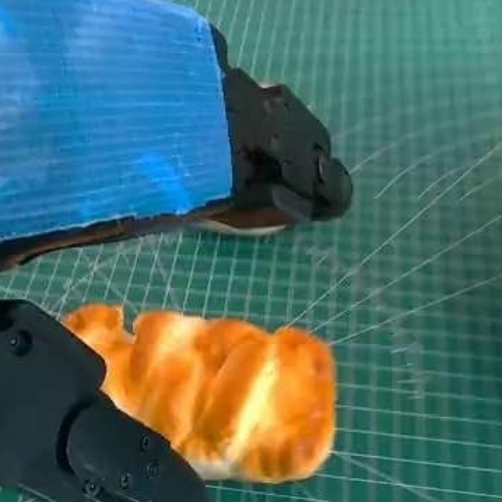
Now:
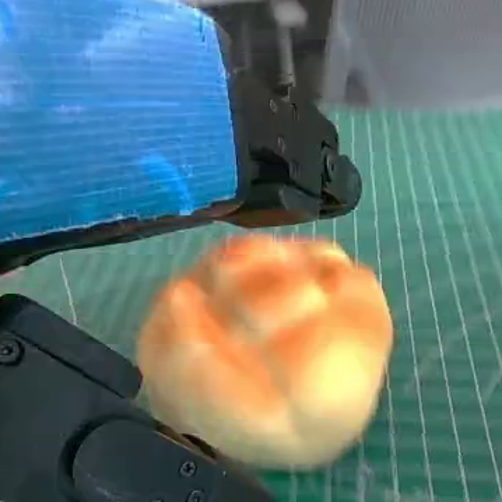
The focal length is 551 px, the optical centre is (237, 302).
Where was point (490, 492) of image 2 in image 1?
[367, 249]
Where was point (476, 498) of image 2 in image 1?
[359, 252]
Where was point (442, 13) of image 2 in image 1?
out of view
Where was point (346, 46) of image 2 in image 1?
out of view
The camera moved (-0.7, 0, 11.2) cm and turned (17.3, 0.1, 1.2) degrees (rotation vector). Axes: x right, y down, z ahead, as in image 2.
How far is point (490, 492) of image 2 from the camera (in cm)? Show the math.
Same point in image 1: (367, 249)
Lens distortion: small
With the camera's turn undone = (367, 249) rotated by (-17.3, -0.1, -1.2) degrees = (369, 414)
Shift in x = 369 - 490 = -121 px
Pixels from centre = 369 - 237 = 132 px
Depth = (focal length * move right - pixels from centre * move ahead) / shift = (551 * (-0.7) - 132 * 11.2) / (-121) = (-385.7 - 1478.4) / (-121) = -1864.1 / (-121) = 15.4 cm
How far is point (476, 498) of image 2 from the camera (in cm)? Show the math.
Same point in image 1: (359, 252)
Lens distortion: small
With the camera's turn undone = (359, 252) rotated by (-17.3, -0.1, -1.2) degrees = (361, 418)
Shift in x = 361 - 476 = -115 px
Pixels from centre = 361 - 237 = 124 px
Depth = (focal length * move right - pixels from centre * move ahead) / shift = (551 * (-0.7) - 124 * 11.2) / (-115) = (-385.7 - 1388.8) / (-115) = -1774.5 / (-115) = 15.4 cm
